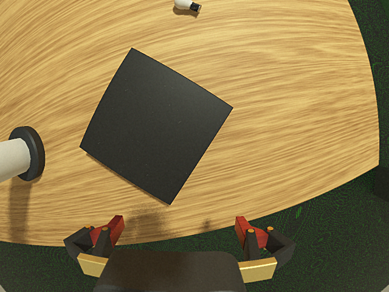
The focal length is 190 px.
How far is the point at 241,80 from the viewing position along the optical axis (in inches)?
8.56

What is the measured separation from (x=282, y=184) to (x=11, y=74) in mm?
492

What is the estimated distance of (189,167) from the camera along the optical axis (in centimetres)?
20.4

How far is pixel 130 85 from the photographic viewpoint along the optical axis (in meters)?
0.187

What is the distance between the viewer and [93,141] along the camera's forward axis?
0.646 ft

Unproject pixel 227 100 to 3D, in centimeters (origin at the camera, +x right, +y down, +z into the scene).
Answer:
(4.0, -5.6, 22.1)

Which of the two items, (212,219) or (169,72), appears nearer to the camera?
(169,72)

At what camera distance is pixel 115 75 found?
185 mm

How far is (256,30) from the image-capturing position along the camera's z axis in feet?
0.675

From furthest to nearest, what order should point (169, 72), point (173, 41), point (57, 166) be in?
point (57, 166) > point (173, 41) > point (169, 72)

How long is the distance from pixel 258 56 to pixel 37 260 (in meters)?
2.473

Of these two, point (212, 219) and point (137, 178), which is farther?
point (212, 219)

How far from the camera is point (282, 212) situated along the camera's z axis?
1.166 meters

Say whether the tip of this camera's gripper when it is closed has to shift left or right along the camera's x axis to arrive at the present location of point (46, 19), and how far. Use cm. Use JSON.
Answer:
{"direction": "left", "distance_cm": 23.1}

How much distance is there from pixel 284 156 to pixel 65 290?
2547 mm

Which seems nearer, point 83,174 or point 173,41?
point 173,41

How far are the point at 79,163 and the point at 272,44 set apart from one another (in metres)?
0.313

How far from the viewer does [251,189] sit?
24.2 centimetres

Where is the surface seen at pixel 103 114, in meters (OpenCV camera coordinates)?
(-0.102, -0.035, 0.192)

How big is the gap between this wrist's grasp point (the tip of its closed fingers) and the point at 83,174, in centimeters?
17.4

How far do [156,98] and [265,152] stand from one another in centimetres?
15.2

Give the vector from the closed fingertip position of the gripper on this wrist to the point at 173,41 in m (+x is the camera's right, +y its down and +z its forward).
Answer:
(-0.013, -0.194, 0.063)

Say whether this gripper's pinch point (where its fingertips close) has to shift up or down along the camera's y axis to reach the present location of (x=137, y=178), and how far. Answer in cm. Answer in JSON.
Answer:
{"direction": "up", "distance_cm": 2.7}

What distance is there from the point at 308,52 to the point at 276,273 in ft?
5.754

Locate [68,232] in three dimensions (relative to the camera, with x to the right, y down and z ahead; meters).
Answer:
(-0.221, 0.152, 0.252)

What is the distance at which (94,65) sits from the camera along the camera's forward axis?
0.688ft

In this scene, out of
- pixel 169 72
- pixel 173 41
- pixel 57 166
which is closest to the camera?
pixel 169 72
